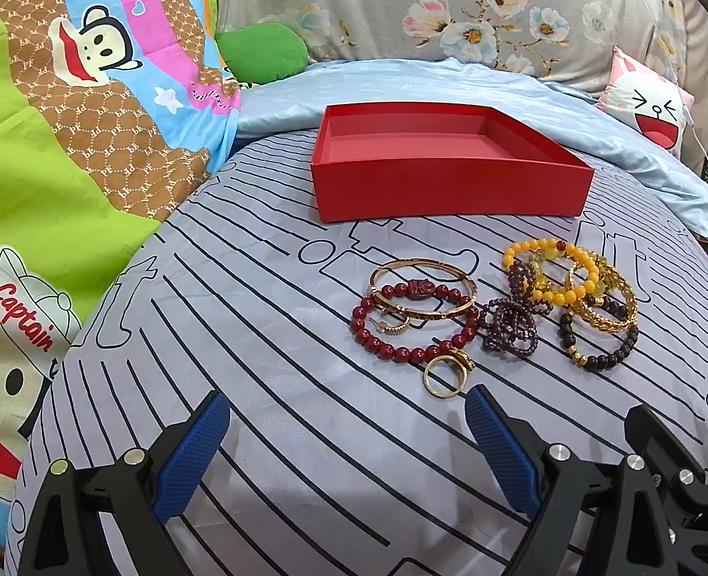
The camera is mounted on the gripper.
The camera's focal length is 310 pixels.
camera to the green cushion at (264, 51) distance pls
Roughly is fine. Write numbers in words. Seventy-six centimetres.
How far into the scene is the empty red box at (445, 187), counting from the camera? Roughly is fine. Write numbers in words. Twenty-two centimetres.
If I'm looking through this camera, how far away is pixel (298, 486)? Roughly is fine. Write numbers in words. Eleven centimetres.
What distance is pixel (254, 505) from the camera at? Roughly is fine. Write numbers in words. Ten centimetres.
